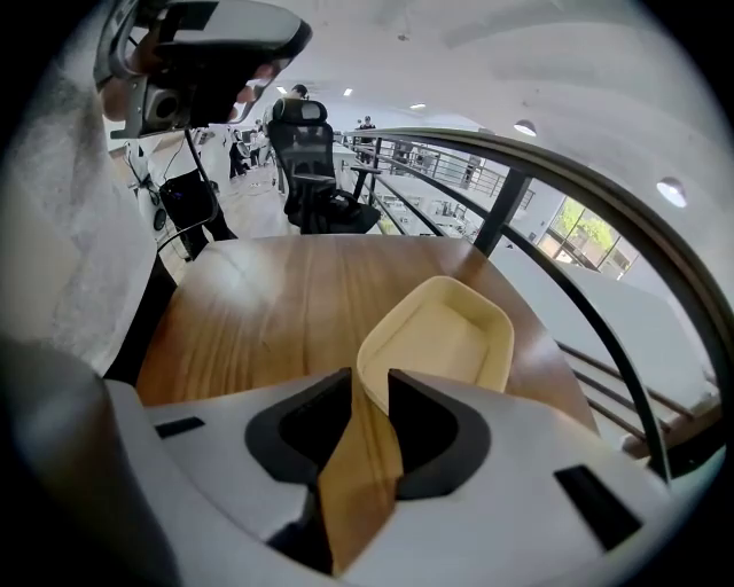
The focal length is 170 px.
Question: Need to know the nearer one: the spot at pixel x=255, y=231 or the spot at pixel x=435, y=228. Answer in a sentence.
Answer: The nearer to the camera, of the spot at pixel x=255, y=231 and the spot at pixel x=435, y=228, is the spot at pixel x=435, y=228.

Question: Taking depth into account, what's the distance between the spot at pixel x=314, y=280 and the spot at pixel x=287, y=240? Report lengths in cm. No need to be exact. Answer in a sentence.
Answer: The distance from the spot at pixel x=314, y=280 to the spot at pixel x=287, y=240 is 12 cm.

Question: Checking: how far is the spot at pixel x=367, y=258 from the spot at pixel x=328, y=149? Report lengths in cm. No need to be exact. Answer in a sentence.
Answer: Taking depth into account, the spot at pixel x=367, y=258 and the spot at pixel x=328, y=149 are 117 cm apart.

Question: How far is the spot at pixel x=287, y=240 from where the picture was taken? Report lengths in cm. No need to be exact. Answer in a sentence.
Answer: The spot at pixel x=287, y=240 has a depth from the camera of 28 cm.

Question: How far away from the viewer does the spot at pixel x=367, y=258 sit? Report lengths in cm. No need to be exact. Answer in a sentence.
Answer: The spot at pixel x=367, y=258 sits 28 cm from the camera.

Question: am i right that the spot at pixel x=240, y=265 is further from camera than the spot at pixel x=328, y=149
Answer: No

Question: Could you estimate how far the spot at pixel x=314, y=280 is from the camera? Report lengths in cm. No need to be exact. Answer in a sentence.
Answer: The range from the camera to the spot at pixel x=314, y=280 is 23 cm.

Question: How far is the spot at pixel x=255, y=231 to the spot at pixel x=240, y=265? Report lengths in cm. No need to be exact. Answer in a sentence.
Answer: The distance of the spot at pixel x=255, y=231 from the spot at pixel x=240, y=265 is about 196 cm.

